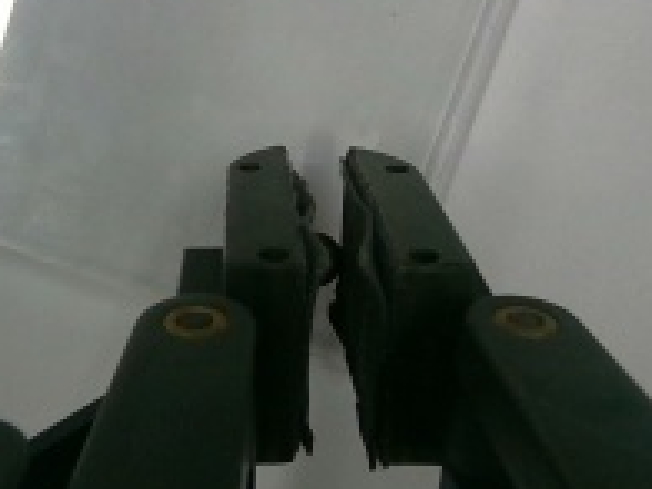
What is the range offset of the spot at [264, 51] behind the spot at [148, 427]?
5.4 cm.

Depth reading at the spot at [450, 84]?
11.6 cm.

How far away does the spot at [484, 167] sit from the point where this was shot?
11.7 cm.

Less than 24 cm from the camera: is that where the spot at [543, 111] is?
Yes.

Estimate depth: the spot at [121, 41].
11.2 cm.

